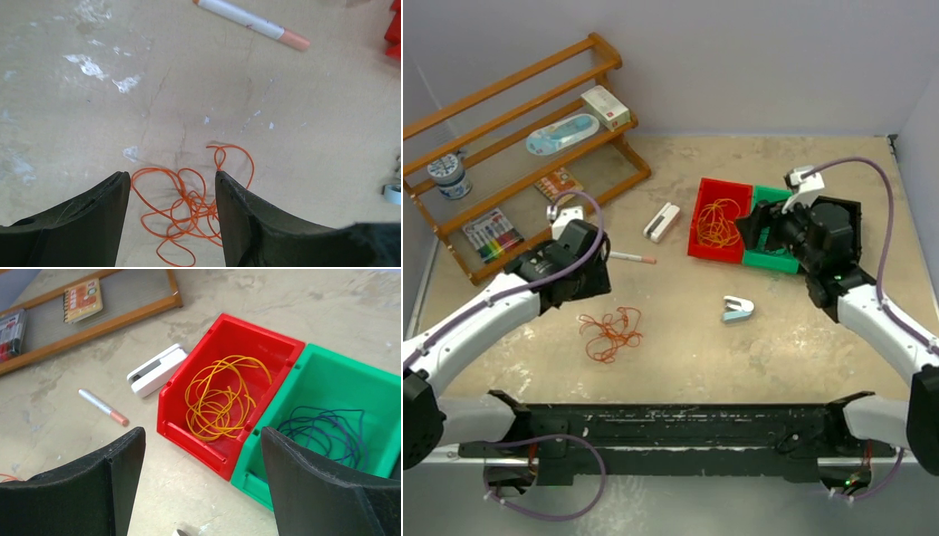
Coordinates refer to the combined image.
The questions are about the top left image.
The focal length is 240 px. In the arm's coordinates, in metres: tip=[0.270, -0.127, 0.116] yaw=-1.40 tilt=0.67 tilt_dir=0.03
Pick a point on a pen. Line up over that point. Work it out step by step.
Pen: at (252, 23)
Going straight down, the gripper lands at: (164, 143)
Gap right in the picture ≈ 0.083 m
Gap up in the picture ≈ 0.118 m
Picture right, in the arm's axes = (cos(yaw), sin(yaw)) = (cos(-1.40), sin(-1.40)) = (0.170, -0.985)
Picture up, in the arm's axes = (-sin(yaw), cos(yaw)) = (0.985, 0.170)
Move = gap right * picture right + gap up * picture up = 0.083 * (0.170, -0.985) + 0.118 * (0.985, 0.170) = (0.130, -0.062) m
Goal = tip + move = (0.270, -0.127) + (0.130, -0.062) = (0.400, -0.189) m
Length of the move = sqrt(0.130^2 + (-0.062)^2) = 0.144 m
Lined up before moving (within 0.02 m)? 0.144 >= 0.02, so no
